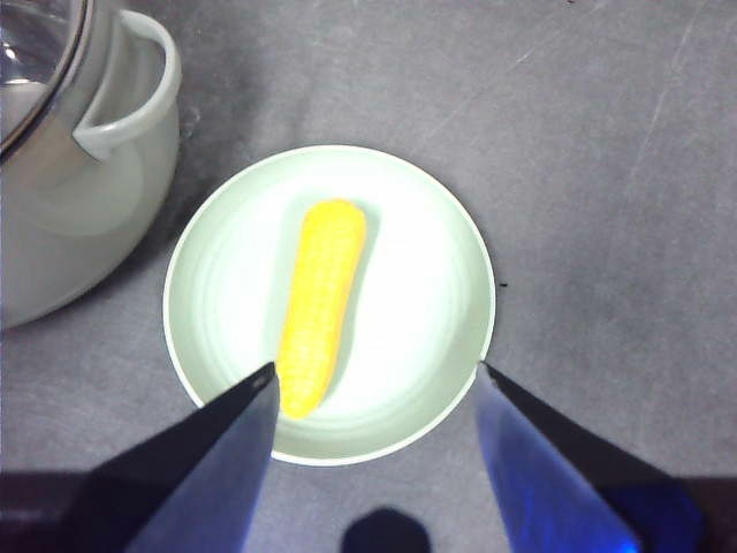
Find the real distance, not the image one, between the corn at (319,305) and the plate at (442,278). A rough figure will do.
approx. 3 inches
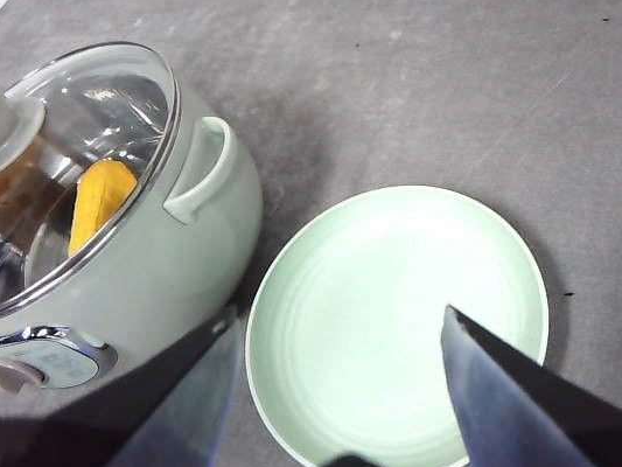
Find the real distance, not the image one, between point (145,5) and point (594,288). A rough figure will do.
approx. 27 inches
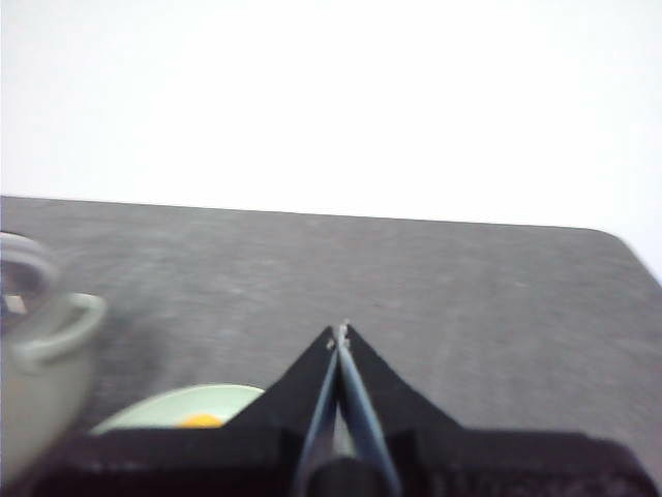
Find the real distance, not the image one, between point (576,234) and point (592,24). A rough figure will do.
approx. 12 inches
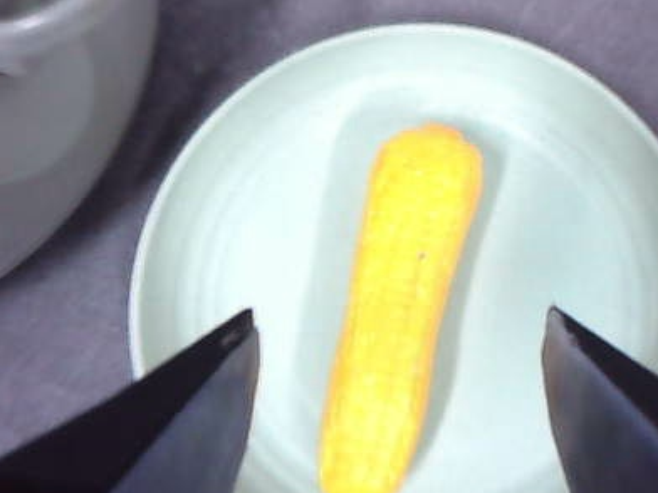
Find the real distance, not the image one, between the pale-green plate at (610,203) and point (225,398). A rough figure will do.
approx. 8 inches
